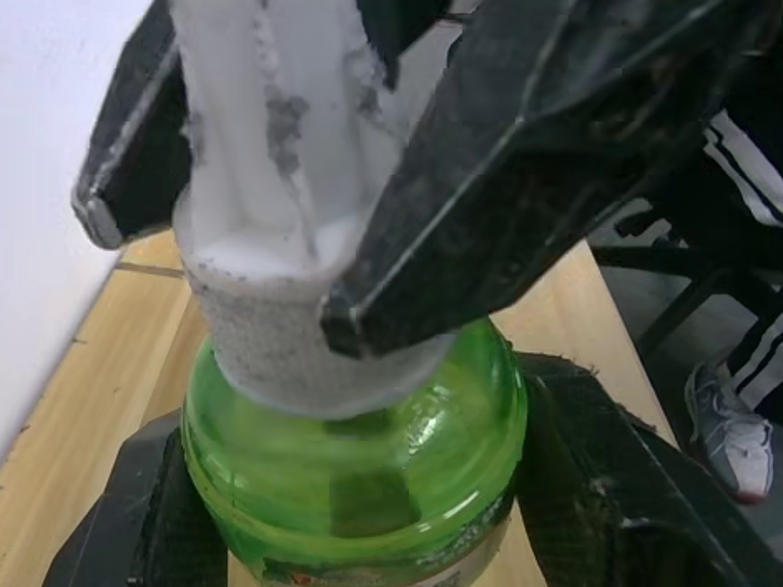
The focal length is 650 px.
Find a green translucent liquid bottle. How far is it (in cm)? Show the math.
Position in the image: (363, 519)
Edge pixels: (200, 491), (514, 466)
Apparent size = sqrt((514 - 200)^2 + (491 - 466)^2) = 315 px
True size: about 3.5 cm
Depth = focal length * true size / apparent size = 650 * 3.5 / 315 = 7.2 cm
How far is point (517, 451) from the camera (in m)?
0.073
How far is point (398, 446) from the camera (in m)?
0.067
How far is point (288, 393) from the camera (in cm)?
6.1
